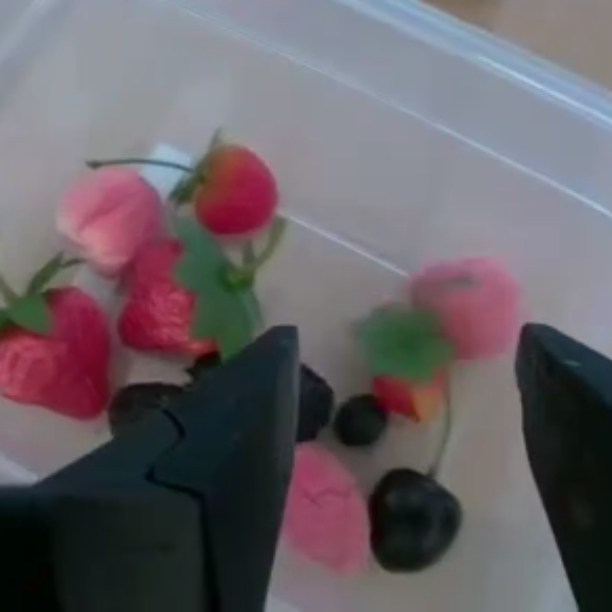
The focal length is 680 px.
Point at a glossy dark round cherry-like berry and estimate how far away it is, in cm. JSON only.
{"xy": [316, 392], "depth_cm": 18.0}
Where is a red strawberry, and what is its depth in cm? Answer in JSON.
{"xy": [158, 310], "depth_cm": 17.6}
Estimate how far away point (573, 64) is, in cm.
24.7
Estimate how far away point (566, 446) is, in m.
0.084
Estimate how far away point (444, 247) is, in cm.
21.7
